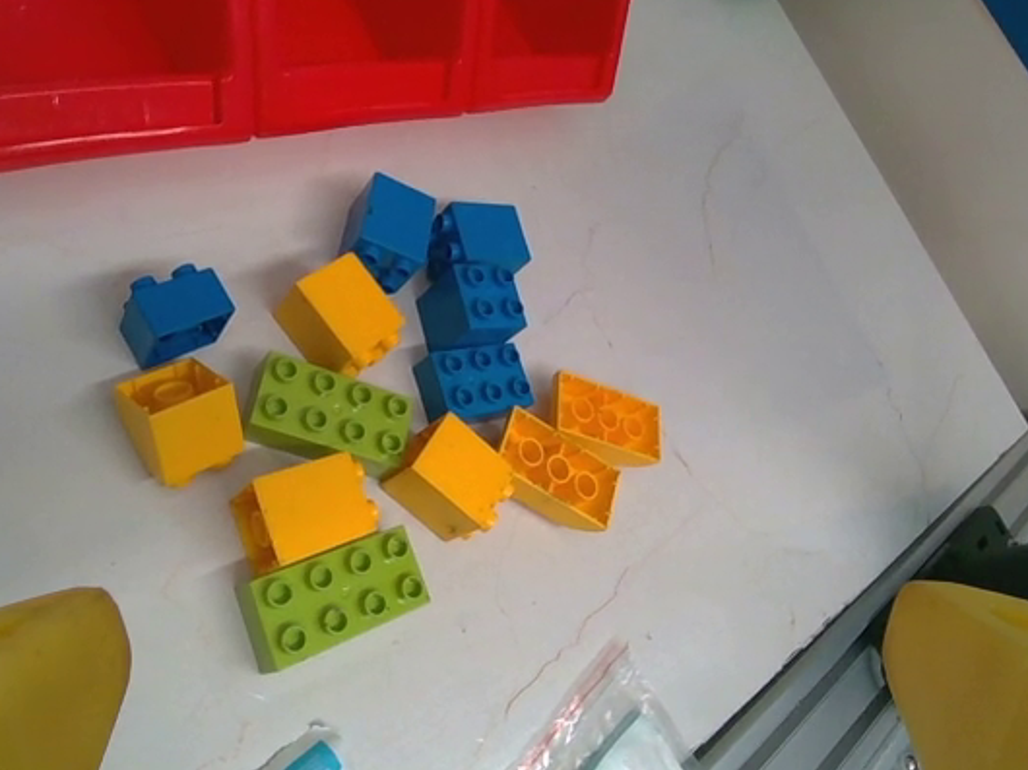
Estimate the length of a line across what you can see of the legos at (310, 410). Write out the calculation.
True span ≈ 6.4 cm
Edge pixels: (250, 393), (407, 438)
Span in pixels = √((407 - 250)² + (438 - 393)²) = 163 px
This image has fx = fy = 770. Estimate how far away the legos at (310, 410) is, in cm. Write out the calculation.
Depth = focal length × true span / span in pixels = 770 × 6.4 / 163 = 30.2 cm
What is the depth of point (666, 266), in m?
0.483
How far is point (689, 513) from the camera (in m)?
0.410
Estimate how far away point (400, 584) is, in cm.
28.5
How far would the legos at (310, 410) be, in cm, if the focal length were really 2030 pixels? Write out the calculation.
Depth = focal length × true span / span in pixels = 2030 × 6.4 / 163 = 79.7 cm
